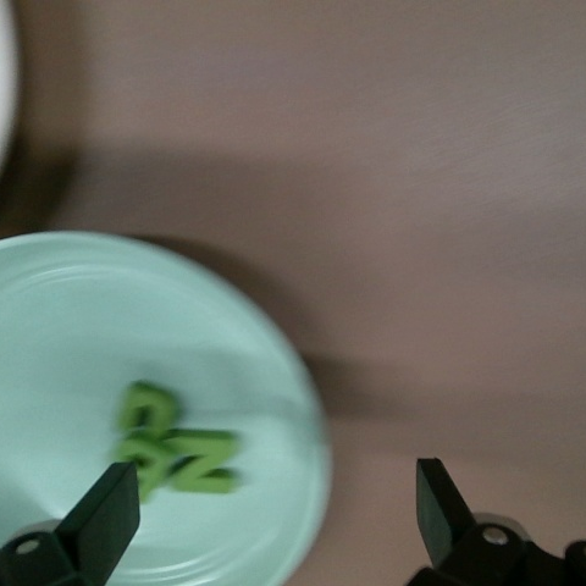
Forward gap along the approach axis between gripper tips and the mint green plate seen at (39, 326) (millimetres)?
Roughly 51 millimetres.

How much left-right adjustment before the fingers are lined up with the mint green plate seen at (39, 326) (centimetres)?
10.8 centimetres to the left.

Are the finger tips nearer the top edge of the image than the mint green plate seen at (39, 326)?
No.

